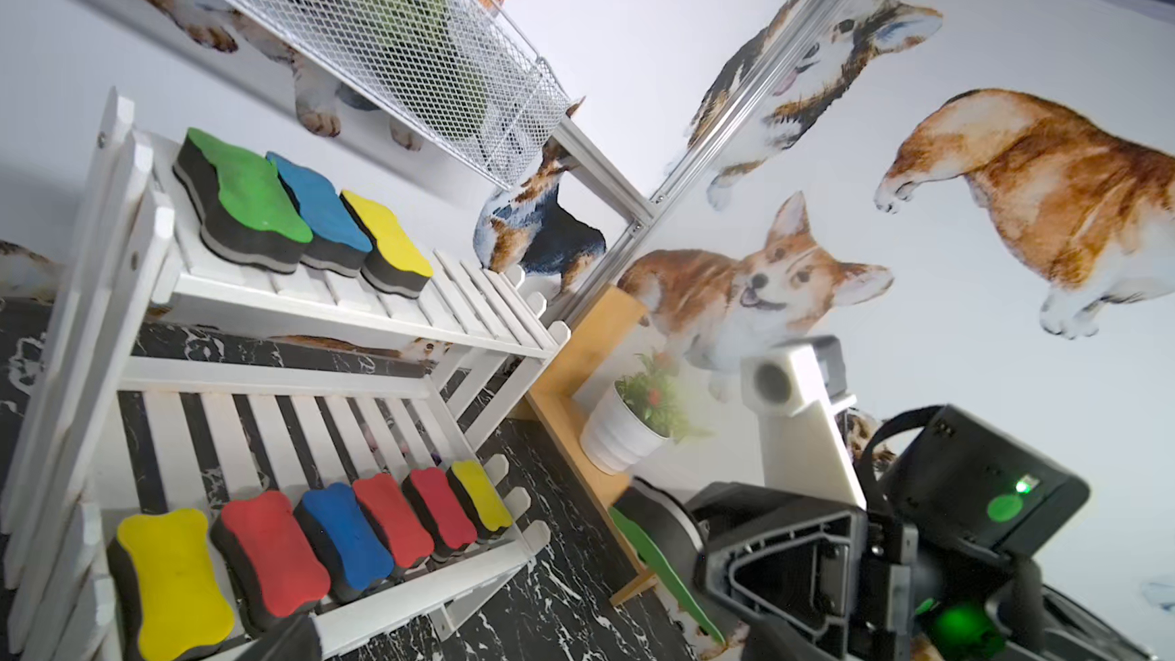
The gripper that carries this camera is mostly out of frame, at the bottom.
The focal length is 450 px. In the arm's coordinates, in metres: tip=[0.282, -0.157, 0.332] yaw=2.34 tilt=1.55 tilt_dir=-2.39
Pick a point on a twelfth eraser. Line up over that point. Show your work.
Twelfth eraser: at (668, 574)
Going straight down, the gripper lands: below the image
Offset right in the image ≈ 0.097 m
Offset up in the image ≈ 0.083 m
Image right, in the arm's axes = (cos(yaw), sin(yaw)) = (cos(2.34), sin(2.34)) = (-0.696, 0.718)
Image up, in the arm's axes = (-sin(yaw), cos(yaw)) = (-0.718, -0.696)
Move = offset right · image right + offset up · image up = 0.097 · (-0.696, 0.718) + 0.083 · (-0.718, -0.696) = (-0.127, 0.012) m
Goal = tip + move = (0.282, -0.157) + (-0.127, 0.012) = (0.155, -0.145) m
Length of the move = √((-0.127)² + 0.012²) = 0.128 m
Already lined up (within 0.02 m)? 0.128 ≥ 0.02, so no
